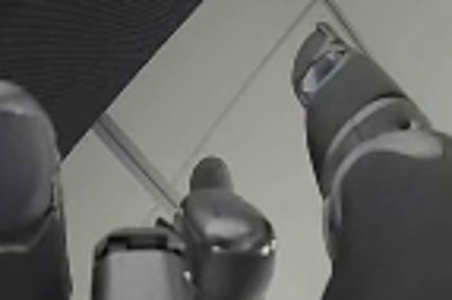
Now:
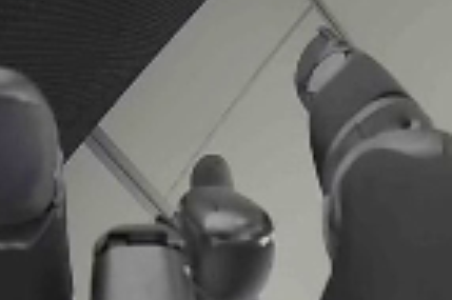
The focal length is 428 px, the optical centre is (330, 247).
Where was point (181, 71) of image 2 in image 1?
[188, 60]
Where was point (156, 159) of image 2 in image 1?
[163, 147]
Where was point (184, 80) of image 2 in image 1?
[191, 69]
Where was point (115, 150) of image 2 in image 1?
[122, 135]
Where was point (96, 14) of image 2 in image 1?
out of view
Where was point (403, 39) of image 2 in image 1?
[407, 32]
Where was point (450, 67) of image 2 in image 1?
out of view
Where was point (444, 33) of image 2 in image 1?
[448, 26]
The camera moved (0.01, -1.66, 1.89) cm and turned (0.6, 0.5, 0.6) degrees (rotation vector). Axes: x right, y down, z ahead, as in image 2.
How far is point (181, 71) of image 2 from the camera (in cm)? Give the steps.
Match in image 1: (188, 60)
Lens distortion: too large to triangulate
Estimated depth ≈ 137.6 cm
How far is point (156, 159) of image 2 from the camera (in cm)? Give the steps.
Match in image 1: (163, 147)
Lens distortion: too large to triangulate
Estimated depth ≈ 141.2 cm
